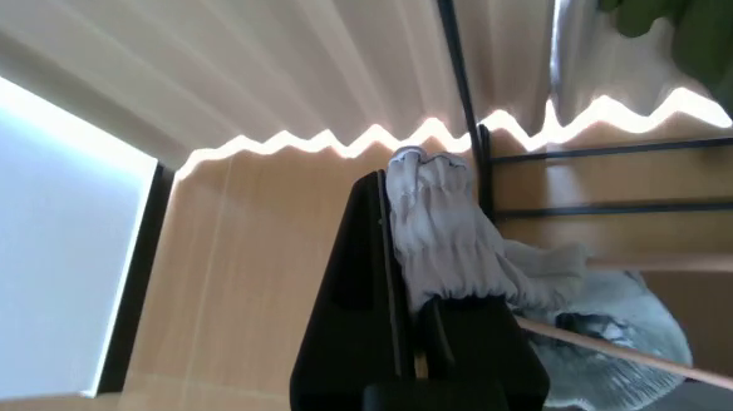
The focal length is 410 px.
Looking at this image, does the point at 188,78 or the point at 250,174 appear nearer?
the point at 188,78

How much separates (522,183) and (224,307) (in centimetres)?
103.9

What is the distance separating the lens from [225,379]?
1.320 metres

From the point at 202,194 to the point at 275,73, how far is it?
0.746 metres

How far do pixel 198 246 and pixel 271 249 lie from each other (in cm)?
32.2

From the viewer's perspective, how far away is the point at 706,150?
1.023 m

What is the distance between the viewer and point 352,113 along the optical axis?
1260mm

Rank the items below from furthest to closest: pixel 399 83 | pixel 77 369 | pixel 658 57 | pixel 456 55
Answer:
pixel 77 369 → pixel 399 83 → pixel 658 57 → pixel 456 55

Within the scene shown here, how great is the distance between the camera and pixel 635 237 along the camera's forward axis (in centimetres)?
102.5

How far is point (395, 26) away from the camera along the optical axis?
93.4 cm

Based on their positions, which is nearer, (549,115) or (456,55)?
(456,55)

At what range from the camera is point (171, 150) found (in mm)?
1578

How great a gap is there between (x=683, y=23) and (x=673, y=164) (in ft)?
1.688

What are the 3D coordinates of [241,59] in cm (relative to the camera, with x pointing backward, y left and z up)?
(-101.2, 30.8, 36.0)

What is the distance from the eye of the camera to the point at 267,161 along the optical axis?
1537 millimetres

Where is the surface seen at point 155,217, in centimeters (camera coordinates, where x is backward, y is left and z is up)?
(-161.7, 83.3, -4.6)

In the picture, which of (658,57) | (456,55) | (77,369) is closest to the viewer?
(456,55)

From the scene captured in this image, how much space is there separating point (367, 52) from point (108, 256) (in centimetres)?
119.8

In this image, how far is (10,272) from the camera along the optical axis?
119.6 centimetres

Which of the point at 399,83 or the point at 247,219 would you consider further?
the point at 247,219

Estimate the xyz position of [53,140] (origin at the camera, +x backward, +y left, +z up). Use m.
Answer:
(-1.289, 0.989, 0.204)

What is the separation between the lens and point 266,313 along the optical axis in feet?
4.394

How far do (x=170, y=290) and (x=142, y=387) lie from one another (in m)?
0.340
